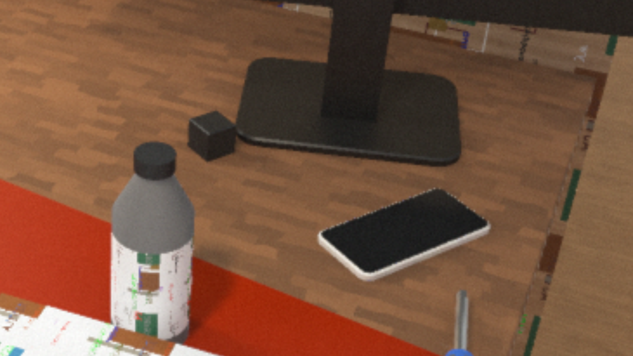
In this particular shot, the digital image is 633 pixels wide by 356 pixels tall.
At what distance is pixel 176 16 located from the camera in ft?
4.423

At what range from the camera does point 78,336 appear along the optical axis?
84.8cm

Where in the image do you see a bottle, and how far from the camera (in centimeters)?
[153,249], 81.6 centimeters

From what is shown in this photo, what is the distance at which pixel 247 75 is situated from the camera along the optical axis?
122.8 cm

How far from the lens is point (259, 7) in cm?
138.6

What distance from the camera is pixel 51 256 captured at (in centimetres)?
95.8

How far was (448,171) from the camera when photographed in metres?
1.131

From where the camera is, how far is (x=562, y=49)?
131.0 cm

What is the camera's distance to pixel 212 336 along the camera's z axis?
0.900 metres
